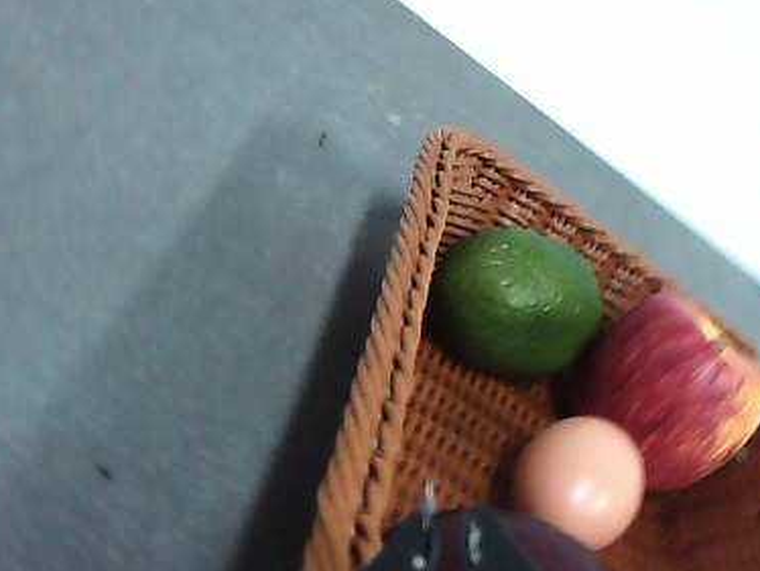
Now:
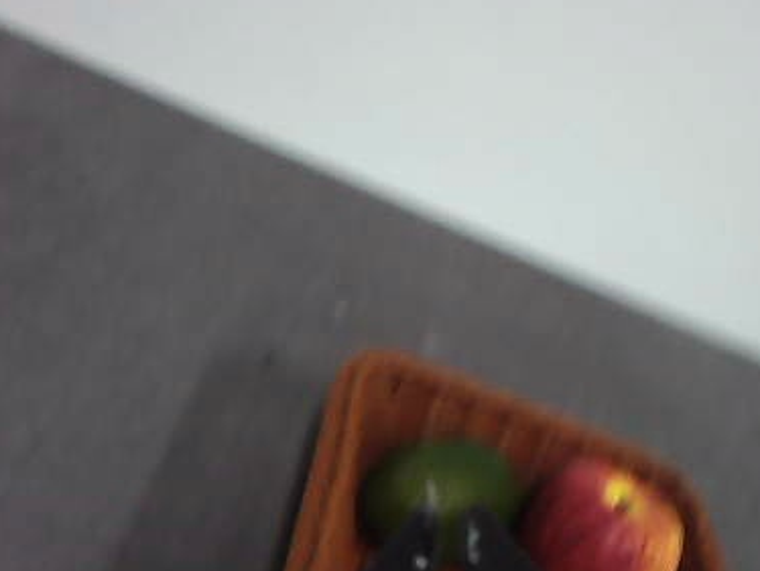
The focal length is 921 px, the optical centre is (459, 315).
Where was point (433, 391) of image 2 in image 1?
[520, 185]
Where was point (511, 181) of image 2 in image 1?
[574, 52]
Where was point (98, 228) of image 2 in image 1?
out of view
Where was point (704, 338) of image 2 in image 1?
[728, 265]
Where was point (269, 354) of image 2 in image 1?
[322, 136]
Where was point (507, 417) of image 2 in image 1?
[589, 235]
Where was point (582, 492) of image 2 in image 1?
[678, 316]
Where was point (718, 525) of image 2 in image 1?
hidden
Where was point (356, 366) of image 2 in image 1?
[446, 141]
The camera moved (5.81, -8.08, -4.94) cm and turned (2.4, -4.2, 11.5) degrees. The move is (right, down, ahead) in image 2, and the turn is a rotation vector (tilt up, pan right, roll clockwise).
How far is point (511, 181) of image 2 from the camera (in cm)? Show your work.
Same point in image 1: (574, 52)
Lens distortion: small
With the camera's turn undone = (574, 52) rotated by (-2.4, 4.2, -11.5) degrees = (590, 66)
Shift in y = 66 - 181 = -115 px
Pixels from centre = 66 - 315 = -249 px
Depth = (focal length * move down - pixels from centre * move ahead) / shift = (921 * (-8.08) - (-249) * (-4.94)) / (-115) = (-7441.68 - 1230.06) / (-115) = -8671.74 / (-115) = 75.4 cm
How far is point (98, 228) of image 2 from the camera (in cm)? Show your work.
Same point in image 1: out of view, so can't triangulate
Estimated depth ≈ 55.0 cm
